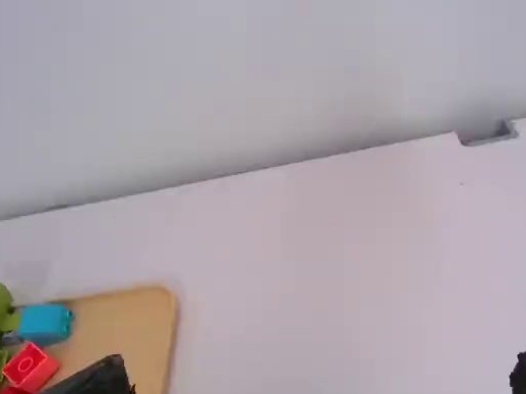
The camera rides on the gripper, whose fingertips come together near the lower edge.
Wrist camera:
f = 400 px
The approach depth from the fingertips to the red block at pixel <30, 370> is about 19.3 centimetres.
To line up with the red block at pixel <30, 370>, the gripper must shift left.
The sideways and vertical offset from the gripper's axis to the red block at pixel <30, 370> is 26.2 centimetres to the left and 19.5 centimetres down.
